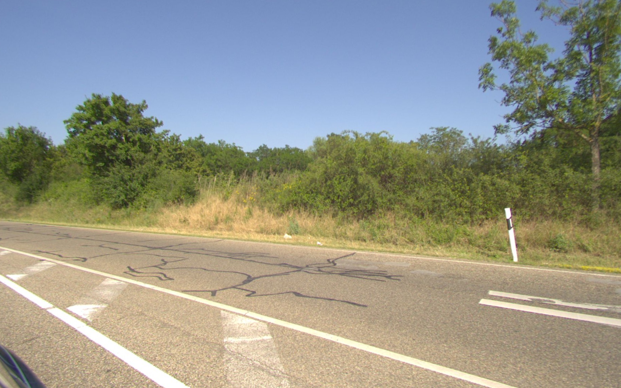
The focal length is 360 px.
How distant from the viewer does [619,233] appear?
8937 millimetres

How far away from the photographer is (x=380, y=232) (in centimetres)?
1204

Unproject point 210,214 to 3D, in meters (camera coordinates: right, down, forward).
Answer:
(-4.98, 1.00, 17.57)

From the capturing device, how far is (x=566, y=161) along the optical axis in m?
10.7

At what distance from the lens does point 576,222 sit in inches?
379

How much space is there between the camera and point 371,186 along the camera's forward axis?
12.6 meters

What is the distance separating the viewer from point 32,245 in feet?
37.3

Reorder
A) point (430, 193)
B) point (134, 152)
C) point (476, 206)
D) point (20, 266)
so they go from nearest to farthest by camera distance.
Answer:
point (20, 266), point (476, 206), point (430, 193), point (134, 152)

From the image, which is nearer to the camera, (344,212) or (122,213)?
(344,212)

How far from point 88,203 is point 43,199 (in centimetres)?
846

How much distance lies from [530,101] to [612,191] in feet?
10.2

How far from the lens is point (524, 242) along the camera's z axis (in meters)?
9.56

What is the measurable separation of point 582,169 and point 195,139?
192 ft

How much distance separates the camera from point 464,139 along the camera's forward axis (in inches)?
1638

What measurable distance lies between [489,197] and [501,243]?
221cm

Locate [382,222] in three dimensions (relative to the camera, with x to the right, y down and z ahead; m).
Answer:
(2.44, 0.95, 12.23)

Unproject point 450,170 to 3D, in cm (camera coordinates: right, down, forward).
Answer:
(513, -84, 1318)

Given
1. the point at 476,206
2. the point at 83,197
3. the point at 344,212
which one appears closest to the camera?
the point at 476,206

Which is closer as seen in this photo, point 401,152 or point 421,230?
point 421,230

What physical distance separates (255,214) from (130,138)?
43.9 ft

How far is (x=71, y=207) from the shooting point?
88.3 ft

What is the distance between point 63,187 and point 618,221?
36.2m

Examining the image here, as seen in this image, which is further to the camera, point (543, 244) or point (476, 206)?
point (476, 206)
